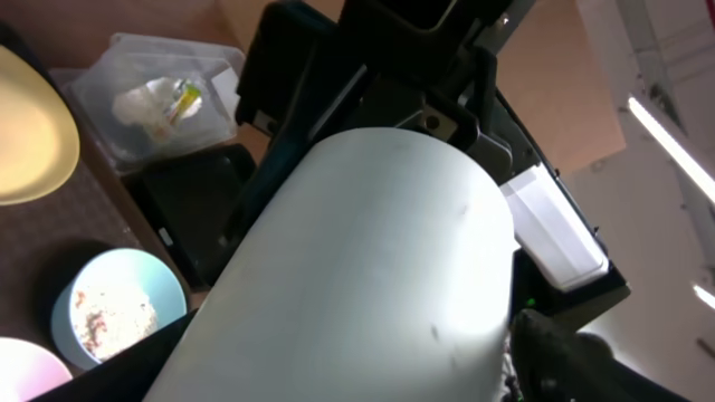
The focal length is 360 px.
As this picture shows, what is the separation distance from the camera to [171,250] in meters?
0.460

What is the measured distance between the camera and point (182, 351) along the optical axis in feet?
0.227

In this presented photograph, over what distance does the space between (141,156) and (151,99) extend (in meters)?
0.096

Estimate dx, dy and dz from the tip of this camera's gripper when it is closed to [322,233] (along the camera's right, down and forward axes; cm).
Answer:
(-0.7, -2.7, -1.7)

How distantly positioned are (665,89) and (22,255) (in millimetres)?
3688

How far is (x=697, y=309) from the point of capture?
3.002 m

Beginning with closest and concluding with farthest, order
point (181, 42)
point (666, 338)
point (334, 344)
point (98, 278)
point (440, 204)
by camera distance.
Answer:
point (334, 344) < point (440, 204) < point (98, 278) < point (181, 42) < point (666, 338)

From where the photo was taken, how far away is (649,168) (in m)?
2.815

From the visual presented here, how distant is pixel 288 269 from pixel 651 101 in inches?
142.68

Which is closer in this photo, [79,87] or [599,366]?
[599,366]

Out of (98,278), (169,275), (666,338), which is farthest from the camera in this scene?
(666,338)

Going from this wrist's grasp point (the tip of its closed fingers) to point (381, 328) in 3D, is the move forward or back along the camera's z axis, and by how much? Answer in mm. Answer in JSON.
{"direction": "back", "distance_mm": 30}

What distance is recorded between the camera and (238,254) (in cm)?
8.7

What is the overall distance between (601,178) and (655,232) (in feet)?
2.095

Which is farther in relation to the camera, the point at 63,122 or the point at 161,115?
the point at 161,115

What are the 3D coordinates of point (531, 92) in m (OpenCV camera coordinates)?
(0.389, -0.249, 0.821)

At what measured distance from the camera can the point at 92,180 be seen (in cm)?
41.3

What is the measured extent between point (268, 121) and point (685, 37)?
3.646 m

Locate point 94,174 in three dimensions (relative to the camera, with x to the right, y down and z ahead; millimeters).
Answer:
(-308, -31, 417)

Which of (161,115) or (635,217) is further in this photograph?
(635,217)

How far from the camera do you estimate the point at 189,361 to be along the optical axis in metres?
0.065

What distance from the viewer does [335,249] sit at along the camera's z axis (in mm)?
75

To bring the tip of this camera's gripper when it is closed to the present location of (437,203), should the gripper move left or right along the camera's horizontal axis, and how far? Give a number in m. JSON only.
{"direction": "right", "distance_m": 0.020}

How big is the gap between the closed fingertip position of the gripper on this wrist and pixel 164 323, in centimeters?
40.1

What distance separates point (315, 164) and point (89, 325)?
37.2 centimetres

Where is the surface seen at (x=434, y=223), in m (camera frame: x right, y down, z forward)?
(0.017, 0.005, 0.084)

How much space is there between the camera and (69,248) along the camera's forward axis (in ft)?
1.187
